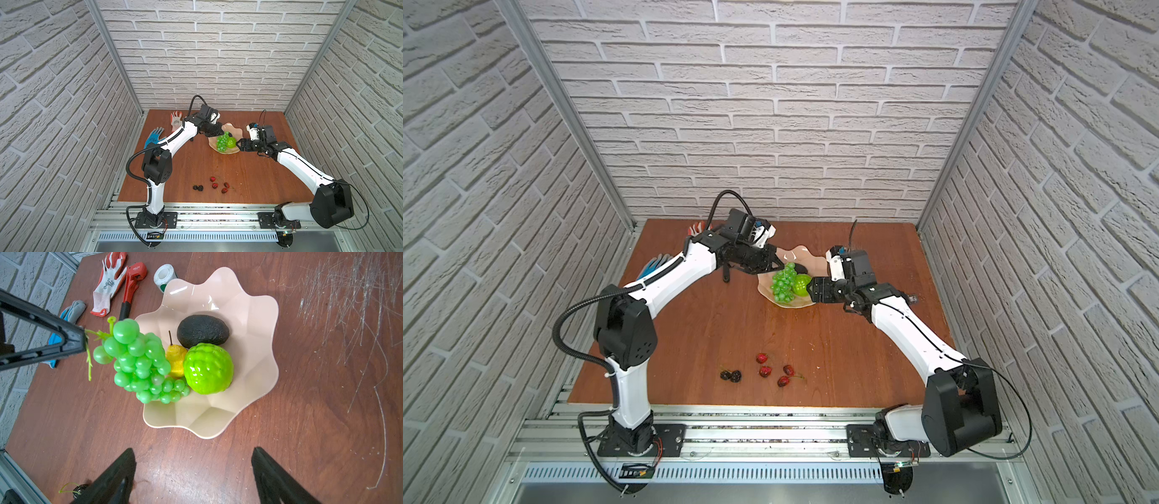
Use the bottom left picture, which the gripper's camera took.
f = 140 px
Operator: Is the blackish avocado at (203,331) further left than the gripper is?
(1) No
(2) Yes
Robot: 1
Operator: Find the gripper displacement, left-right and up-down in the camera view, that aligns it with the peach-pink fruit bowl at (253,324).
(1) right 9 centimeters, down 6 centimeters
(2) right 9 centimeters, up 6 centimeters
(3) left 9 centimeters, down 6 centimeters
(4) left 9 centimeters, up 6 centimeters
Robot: 2
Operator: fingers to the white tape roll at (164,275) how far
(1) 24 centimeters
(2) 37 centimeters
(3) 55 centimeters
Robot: 2
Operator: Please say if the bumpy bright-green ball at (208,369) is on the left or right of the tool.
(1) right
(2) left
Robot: 1
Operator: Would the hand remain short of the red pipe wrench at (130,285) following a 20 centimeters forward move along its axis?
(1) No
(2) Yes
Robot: 2
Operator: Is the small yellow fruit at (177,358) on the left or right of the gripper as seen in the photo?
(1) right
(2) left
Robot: 2
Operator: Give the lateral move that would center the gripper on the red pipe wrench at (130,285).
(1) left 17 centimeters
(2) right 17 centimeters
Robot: 1
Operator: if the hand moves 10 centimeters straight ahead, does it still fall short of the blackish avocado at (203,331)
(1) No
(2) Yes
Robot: 2
